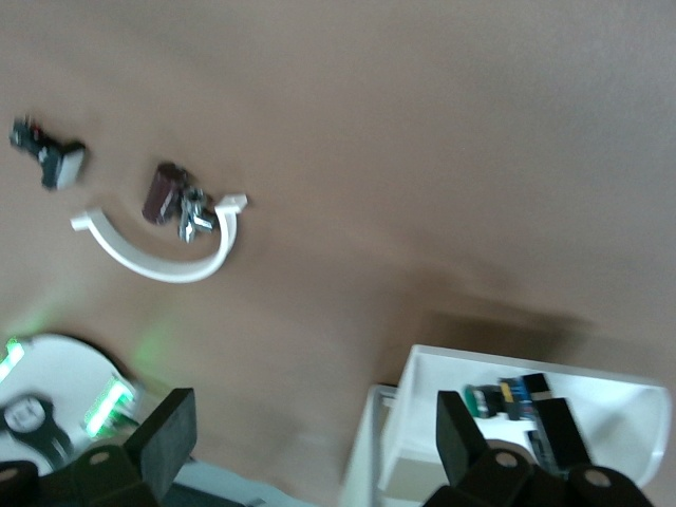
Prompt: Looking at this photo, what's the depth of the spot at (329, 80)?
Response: 13.5 in

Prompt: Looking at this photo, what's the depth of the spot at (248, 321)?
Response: 21.0 in

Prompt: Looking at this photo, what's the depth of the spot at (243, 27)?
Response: 12.8 in

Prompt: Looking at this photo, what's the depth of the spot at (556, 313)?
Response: 18.6 in

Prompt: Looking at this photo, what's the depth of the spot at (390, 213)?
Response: 16.3 in

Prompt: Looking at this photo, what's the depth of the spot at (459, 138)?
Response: 14.2 in

